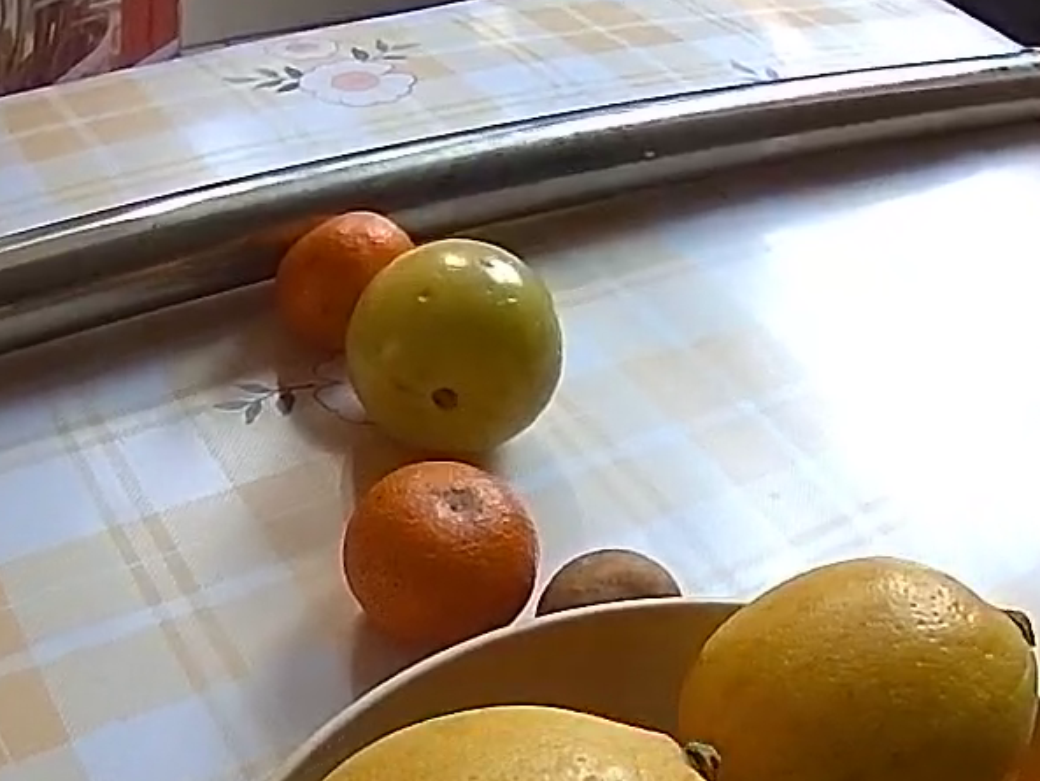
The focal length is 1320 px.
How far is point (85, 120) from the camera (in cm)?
39.5
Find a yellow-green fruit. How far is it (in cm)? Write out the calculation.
Pixel: (456, 322)
Edges: (377, 425), (530, 272)
Apparent span = √((530 - 377)² + (425 - 272)²) = 216 px
True span ≈ 4.7 cm
Distance from the camera = focal length · true span / apparent span = 1320 · 4.7 / 216 = 28.7 cm
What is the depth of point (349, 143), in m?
0.394
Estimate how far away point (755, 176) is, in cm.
40.9
